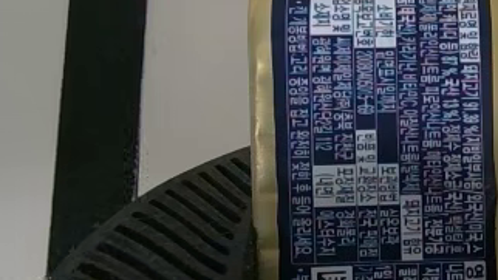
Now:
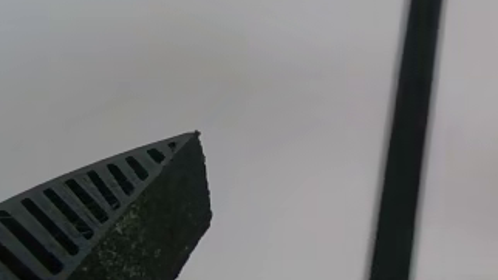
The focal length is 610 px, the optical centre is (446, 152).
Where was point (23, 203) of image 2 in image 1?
on the gripper
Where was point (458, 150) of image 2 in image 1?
out of view
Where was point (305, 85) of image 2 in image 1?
out of view
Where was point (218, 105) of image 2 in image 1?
out of view
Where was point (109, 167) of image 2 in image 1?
on the gripper
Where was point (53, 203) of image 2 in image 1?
on the gripper
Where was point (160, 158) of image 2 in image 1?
on the gripper
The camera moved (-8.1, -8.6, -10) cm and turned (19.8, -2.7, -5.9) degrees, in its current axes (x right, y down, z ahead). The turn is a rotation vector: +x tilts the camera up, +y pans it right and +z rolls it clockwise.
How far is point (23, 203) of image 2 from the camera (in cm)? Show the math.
Match in image 1: it moves with the camera, so can't triangulate
Depth: about 9.0 cm
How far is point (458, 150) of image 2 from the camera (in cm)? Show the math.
Match in image 1: out of view, so can't triangulate
Depth: about 36.9 cm
